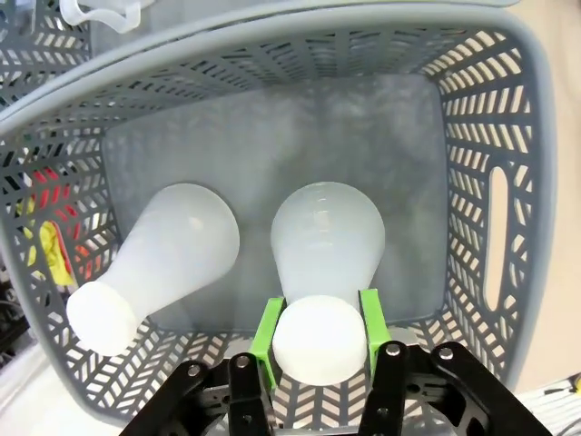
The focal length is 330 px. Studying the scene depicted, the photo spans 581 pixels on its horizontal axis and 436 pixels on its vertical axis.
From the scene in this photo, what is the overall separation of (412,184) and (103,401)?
0.297 metres

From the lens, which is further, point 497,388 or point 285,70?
point 285,70

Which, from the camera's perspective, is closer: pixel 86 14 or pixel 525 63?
pixel 525 63

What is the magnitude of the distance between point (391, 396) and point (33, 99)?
19.9cm

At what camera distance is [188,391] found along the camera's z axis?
0.095 metres

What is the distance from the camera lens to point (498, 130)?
139mm

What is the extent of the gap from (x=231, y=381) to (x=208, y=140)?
0.621 ft

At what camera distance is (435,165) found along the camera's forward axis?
0.742 ft

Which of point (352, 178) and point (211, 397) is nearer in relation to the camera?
point (211, 397)

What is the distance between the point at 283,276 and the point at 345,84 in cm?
14.0

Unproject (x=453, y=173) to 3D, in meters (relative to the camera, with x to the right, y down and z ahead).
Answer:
(0.115, -0.035, 0.216)

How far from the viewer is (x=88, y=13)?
0.472ft

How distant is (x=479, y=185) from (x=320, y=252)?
10.5 centimetres

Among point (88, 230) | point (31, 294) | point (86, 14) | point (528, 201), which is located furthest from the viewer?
point (88, 230)

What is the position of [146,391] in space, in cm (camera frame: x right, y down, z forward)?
(-11.8, 13.6, 22.4)

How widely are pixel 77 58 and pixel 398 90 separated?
262 mm

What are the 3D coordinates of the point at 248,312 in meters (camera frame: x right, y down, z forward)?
(-0.040, 0.080, 0.285)

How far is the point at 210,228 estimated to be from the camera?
8.89 inches

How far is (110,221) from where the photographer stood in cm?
26.6

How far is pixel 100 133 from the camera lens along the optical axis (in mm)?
243

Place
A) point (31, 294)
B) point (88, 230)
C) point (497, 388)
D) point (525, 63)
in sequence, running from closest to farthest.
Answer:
point (497, 388)
point (525, 63)
point (31, 294)
point (88, 230)

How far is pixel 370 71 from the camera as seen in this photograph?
7.85 inches

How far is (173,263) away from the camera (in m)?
0.190
